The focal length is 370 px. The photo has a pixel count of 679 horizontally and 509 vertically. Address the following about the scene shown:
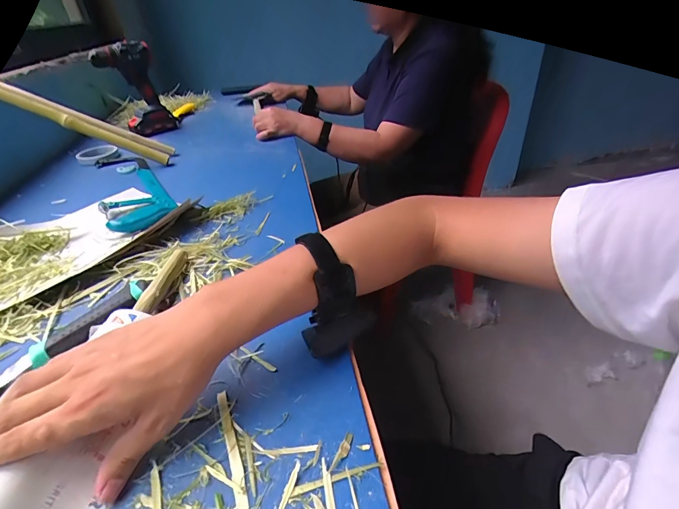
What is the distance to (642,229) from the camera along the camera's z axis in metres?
0.243

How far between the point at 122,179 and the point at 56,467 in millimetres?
632

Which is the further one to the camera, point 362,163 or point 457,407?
point 457,407

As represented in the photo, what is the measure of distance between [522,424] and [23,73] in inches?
66.73

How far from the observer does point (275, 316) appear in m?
0.311

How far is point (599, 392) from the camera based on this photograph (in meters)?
1.217

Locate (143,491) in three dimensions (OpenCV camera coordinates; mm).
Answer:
(-140, 170, 268)

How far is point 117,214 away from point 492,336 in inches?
49.44

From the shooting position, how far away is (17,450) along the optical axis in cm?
24.2

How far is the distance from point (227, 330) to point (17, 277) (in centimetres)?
37.9

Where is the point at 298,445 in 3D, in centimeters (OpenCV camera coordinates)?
(-3.2, 14.9, 29.1)

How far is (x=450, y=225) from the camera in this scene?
356 mm

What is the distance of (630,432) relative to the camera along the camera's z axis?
1.162m

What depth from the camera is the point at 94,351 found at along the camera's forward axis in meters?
0.280

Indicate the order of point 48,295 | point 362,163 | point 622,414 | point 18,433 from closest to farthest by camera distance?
point 18,433 → point 48,295 → point 362,163 → point 622,414

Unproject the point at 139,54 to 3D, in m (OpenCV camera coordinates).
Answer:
(-0.492, -0.492, 0.917)

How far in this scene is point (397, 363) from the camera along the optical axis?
1.361 meters

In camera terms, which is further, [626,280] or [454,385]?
[454,385]

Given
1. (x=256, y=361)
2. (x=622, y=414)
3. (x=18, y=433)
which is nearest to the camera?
(x=18, y=433)

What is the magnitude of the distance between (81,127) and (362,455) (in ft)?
2.675

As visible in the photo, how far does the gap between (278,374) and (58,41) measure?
5.125ft

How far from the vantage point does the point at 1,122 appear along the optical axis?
69.6 centimetres

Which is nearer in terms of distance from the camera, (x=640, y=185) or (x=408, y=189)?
(x=640, y=185)
